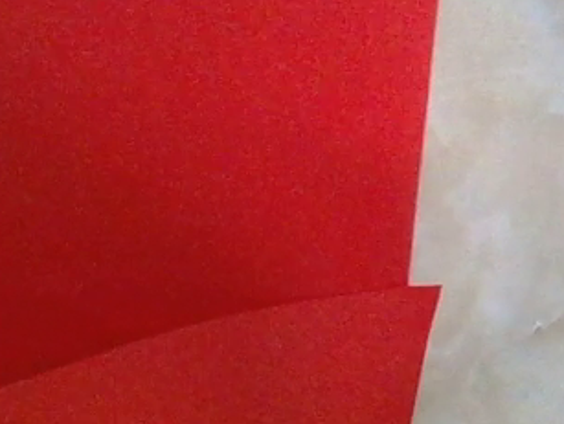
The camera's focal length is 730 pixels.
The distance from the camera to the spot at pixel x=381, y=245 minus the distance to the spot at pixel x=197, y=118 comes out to 2.3 centimetres.
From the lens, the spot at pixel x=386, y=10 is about 9.6 centimetres away.
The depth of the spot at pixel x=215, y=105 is 8.0 centimetres.
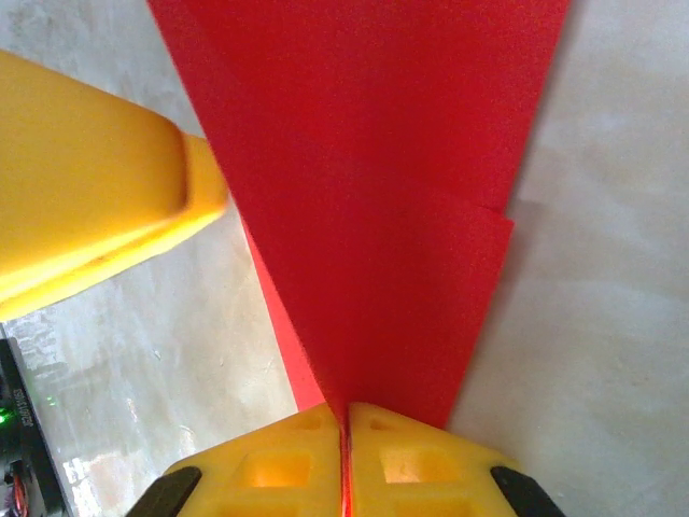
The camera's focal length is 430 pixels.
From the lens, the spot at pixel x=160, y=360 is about 16.8 centimetres away.
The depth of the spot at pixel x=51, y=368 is 28.8 centimetres.
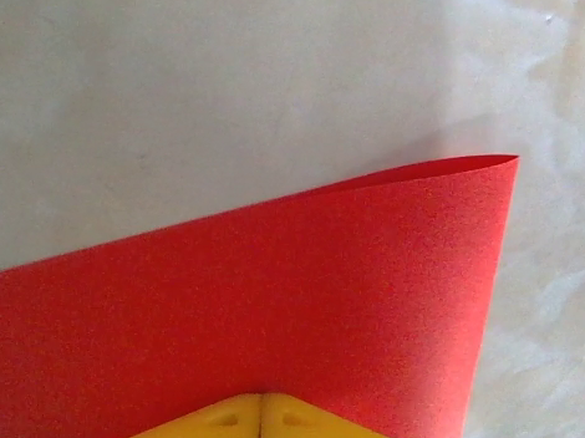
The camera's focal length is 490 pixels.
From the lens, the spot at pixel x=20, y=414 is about 6.8 centimetres away.
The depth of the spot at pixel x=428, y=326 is 9.9 centimetres.
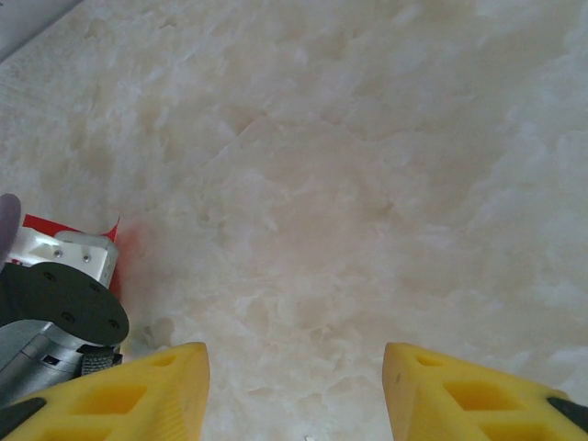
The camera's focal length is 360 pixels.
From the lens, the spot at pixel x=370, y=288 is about 22.3 centimetres away.
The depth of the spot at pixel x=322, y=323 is 23.6 centimetres.
